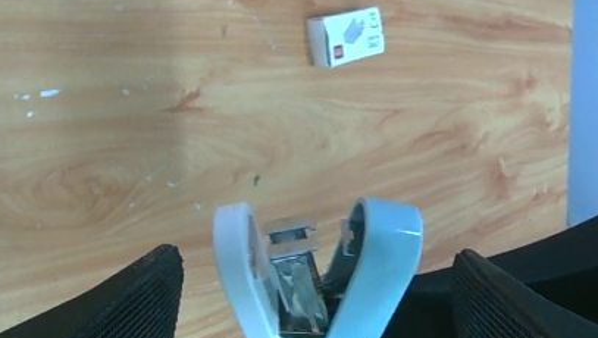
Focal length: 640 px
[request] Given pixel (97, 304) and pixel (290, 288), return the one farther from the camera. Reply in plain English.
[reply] The farther one is pixel (290, 288).
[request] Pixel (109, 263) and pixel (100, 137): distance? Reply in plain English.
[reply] It comes to 0.063 m.
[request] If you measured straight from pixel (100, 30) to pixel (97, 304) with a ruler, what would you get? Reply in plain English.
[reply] Close to 0.227 m.
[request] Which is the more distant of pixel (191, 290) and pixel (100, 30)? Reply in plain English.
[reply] My answer is pixel (191, 290).
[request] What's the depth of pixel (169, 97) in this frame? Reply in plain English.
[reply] It's 0.333 m away.
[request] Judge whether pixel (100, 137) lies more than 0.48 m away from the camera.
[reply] no
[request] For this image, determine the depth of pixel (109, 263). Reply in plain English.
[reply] Looks like 0.316 m.
